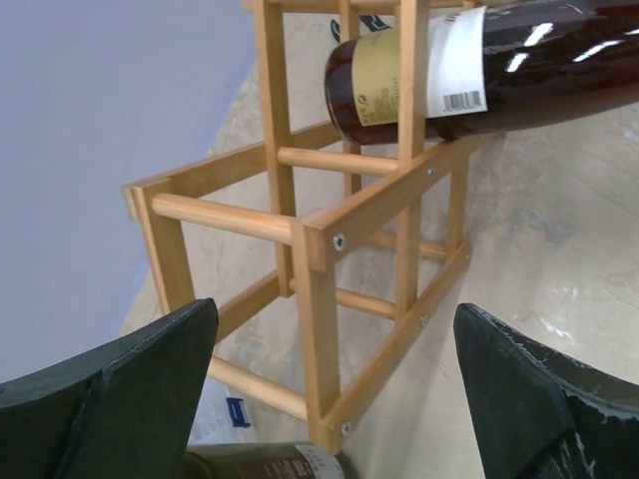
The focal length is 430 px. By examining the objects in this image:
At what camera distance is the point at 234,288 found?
494 mm

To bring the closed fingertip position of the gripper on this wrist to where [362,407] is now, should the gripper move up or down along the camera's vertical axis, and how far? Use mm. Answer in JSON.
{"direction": "down", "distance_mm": 68}

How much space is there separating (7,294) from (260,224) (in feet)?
1.286

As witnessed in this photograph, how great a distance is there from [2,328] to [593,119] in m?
0.615

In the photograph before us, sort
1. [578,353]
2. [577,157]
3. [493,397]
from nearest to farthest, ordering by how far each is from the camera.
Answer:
1. [493,397]
2. [578,353]
3. [577,157]

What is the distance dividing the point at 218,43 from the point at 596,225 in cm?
51.7

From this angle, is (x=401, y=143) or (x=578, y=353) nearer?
(x=401, y=143)

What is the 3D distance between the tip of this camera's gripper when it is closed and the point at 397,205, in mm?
98

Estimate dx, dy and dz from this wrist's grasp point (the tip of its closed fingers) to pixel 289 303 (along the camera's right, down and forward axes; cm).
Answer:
(-3.6, 4.2, 30.5)

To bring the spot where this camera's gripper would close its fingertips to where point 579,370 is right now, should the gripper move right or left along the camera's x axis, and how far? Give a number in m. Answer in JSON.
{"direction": "right", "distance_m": 0.048}

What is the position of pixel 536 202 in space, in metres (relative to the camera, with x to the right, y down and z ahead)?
(0.197, -0.034, 0.375)

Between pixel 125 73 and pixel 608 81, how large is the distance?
1.596ft

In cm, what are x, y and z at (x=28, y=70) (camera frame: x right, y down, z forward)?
(-27.7, -16.2, 43.4)

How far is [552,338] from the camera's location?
1.073 feet

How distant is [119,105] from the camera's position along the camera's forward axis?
1.672 feet

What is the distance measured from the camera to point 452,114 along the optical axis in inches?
9.99

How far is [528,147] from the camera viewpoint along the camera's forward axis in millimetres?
398

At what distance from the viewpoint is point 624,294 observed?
1.033 ft

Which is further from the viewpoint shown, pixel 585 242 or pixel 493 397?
pixel 585 242

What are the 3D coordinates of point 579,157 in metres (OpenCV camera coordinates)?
(0.237, -0.075, 0.372)

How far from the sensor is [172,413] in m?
0.117

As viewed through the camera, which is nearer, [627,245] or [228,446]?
[228,446]

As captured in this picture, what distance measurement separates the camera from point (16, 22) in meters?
0.420

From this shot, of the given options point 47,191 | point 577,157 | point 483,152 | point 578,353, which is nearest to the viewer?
point 578,353

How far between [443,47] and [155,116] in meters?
0.413

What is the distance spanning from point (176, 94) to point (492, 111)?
440 millimetres

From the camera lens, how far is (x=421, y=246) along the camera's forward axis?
0.398 metres
